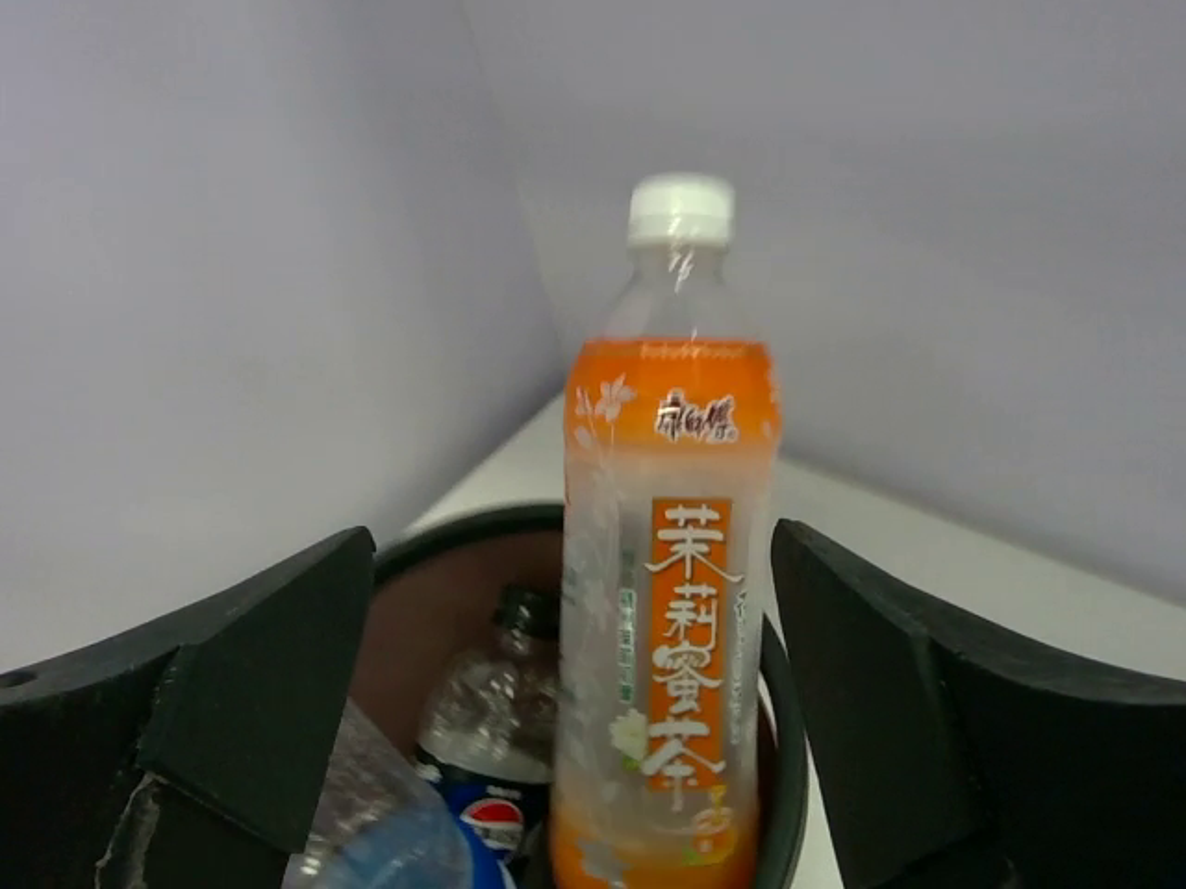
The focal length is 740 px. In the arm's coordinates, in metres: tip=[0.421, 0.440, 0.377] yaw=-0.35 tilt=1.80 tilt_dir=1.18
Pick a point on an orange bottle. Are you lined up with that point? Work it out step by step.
Orange bottle: at (673, 425)
Going straight down, the gripper lands at: (634, 751)
Error right in the image ≈ 0.023 m
Error up in the image ≈ 0.051 m
Image right, in the arm's axes = (cos(yaw), sin(yaw)) = (cos(-0.35), sin(-0.35)) = (0.939, -0.343)
Image up, in the arm's axes = (-sin(yaw), cos(yaw)) = (0.343, 0.939)
Move = error right * image right + error up * image up = 0.023 * (0.939, -0.343) + 0.051 * (0.343, 0.939) = (0.039, 0.040) m
New position = tip + move = (0.421, 0.440) + (0.039, 0.040) = (0.460, 0.480) m
Distance to move = sqrt(0.039^2 + 0.040^2) = 0.056 m
Lined up (within 0.02 m)? 0.056 >= 0.02, so no
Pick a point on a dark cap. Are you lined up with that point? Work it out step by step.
Dark cap: at (529, 610)
Going straight down, the gripper lands at: (634, 751)
Error right in the image ≈ -0.049 m
Error up in the image ≈ 0.097 m
Image right, in the arm's axes = (cos(yaw), sin(yaw)) = (cos(-0.35), sin(-0.35)) = (0.939, -0.343)
Image up, in the arm's axes = (-sin(yaw), cos(yaw)) = (0.343, 0.939)
Move = error right * image right + error up * image up = -0.049 * (0.939, -0.343) + 0.097 * (0.343, 0.939) = (-0.013, 0.108) m
New position = tip + move = (0.421, 0.440) + (-0.013, 0.108) = (0.408, 0.548) m
Distance to move = sqrt((-0.013)^2 + 0.108^2) = 0.109 m
Lined up (within 0.02 m)? 0.109 >= 0.02, so no
